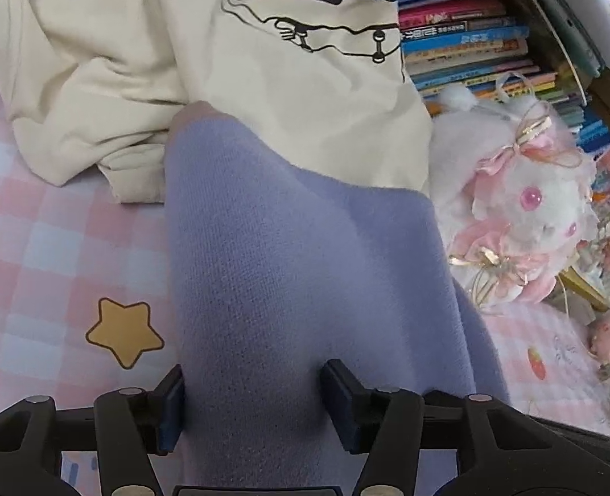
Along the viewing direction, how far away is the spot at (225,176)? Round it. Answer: About 17 centimeters.
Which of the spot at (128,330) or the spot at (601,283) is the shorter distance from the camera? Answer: The spot at (128,330) is nearer the lens.
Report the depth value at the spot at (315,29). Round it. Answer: It's roughly 28 centimeters from the lens.
